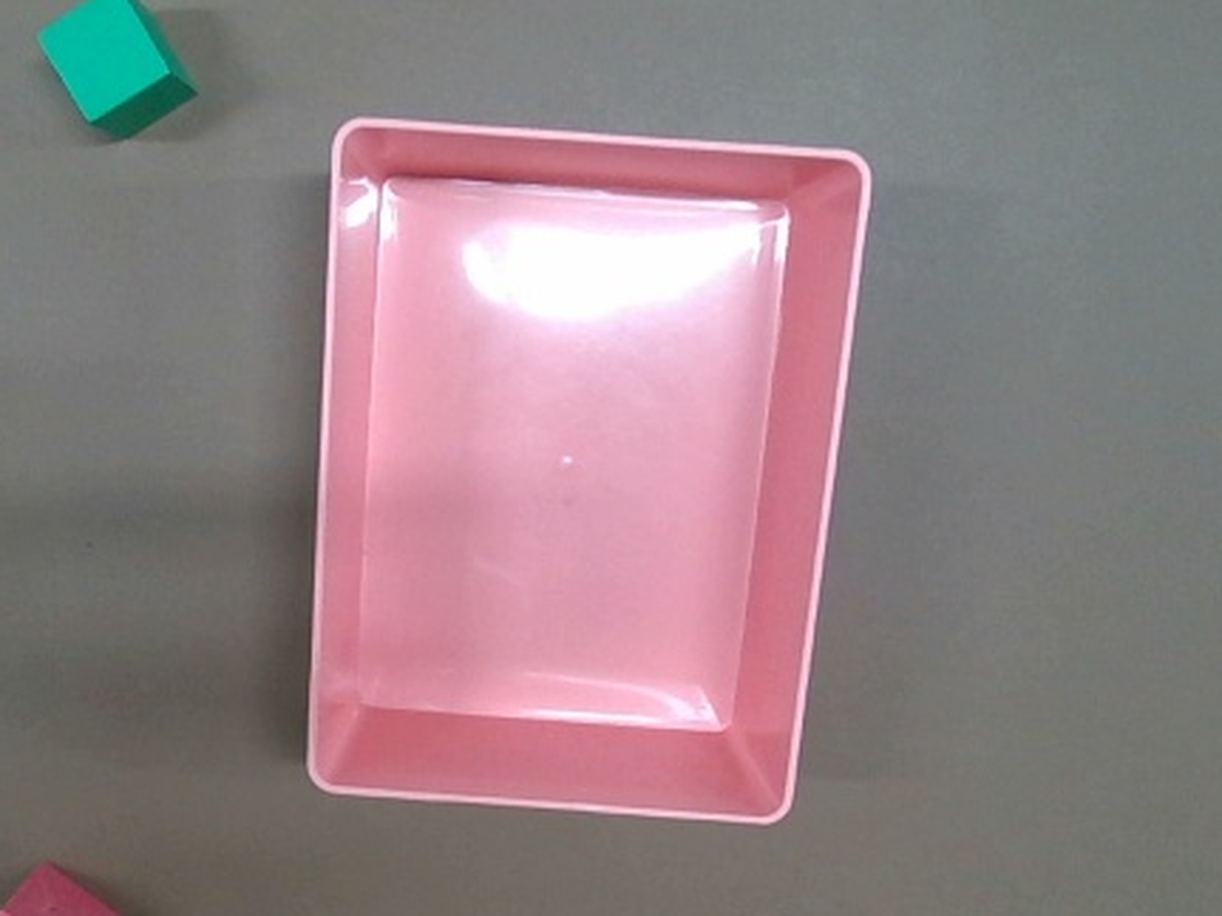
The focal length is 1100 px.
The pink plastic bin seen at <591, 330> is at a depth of 23.5 in.
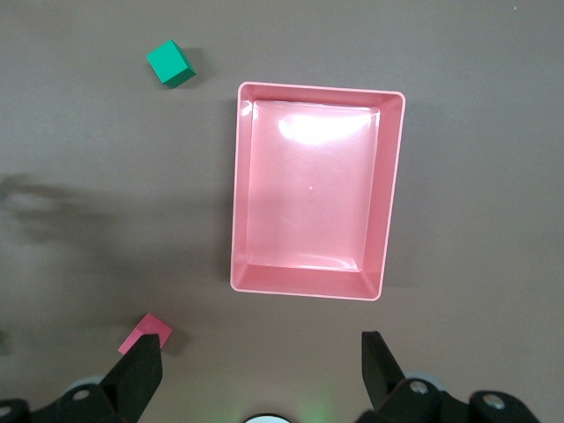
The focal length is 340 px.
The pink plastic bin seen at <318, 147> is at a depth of 23.5 in.
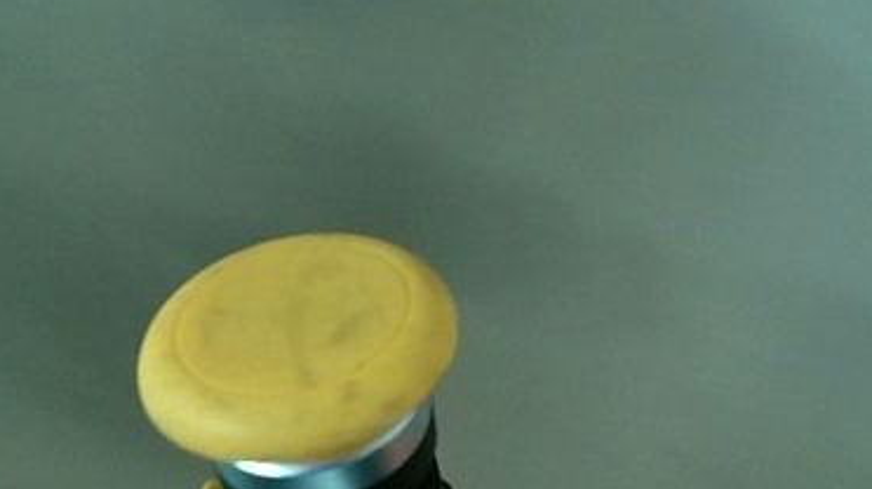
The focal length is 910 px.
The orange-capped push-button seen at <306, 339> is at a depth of 4.5 in.
